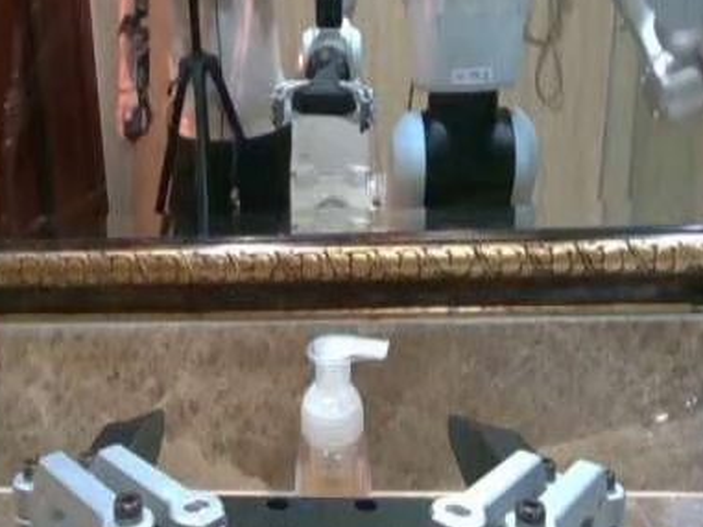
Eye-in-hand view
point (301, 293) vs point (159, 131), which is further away I think point (159, 131).
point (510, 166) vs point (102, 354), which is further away I think point (510, 166).
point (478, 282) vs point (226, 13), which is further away I think point (226, 13).
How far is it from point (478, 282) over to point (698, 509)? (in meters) That's roughly 0.221 m.
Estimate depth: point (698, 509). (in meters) Maybe 0.523 m.
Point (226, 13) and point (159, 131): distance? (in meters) ~0.298 m
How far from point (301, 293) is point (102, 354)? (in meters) About 0.175 m apart.
